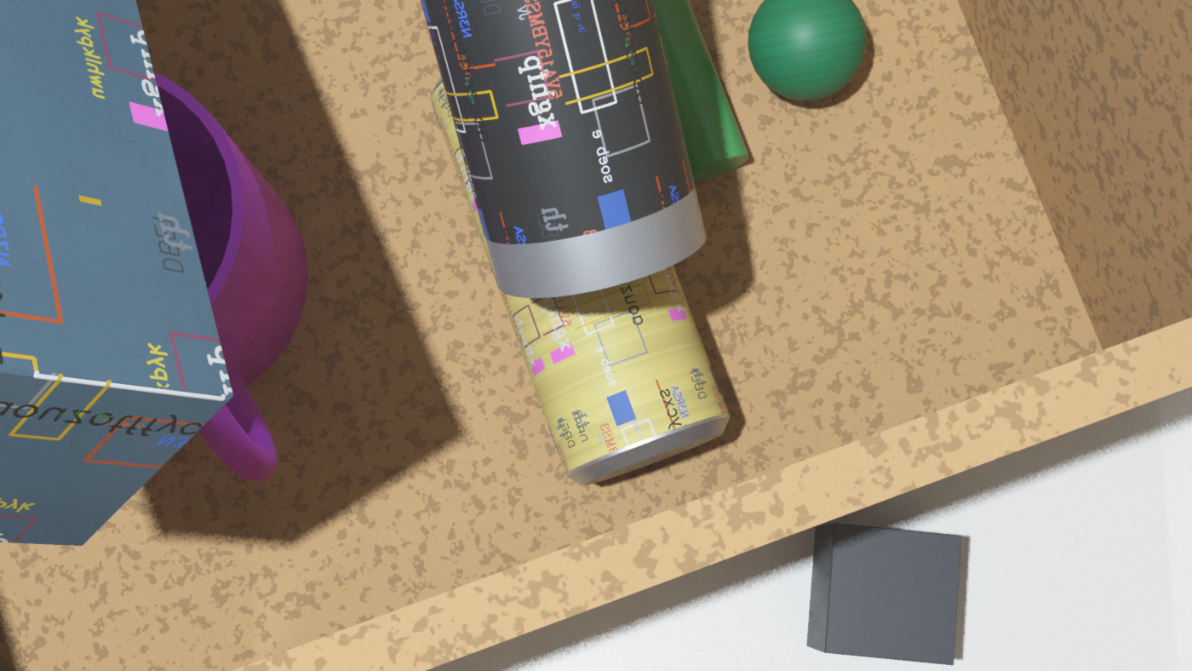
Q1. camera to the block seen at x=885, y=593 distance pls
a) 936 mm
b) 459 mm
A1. b

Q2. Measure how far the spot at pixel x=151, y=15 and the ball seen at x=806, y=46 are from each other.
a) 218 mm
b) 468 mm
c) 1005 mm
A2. a

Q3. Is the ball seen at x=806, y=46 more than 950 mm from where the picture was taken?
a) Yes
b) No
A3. b

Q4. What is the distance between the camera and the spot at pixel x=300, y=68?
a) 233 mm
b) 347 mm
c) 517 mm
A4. c

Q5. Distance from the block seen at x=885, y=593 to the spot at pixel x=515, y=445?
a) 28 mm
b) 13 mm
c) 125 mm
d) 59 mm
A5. c

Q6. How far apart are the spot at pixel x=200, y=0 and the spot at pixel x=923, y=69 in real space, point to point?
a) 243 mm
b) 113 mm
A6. a

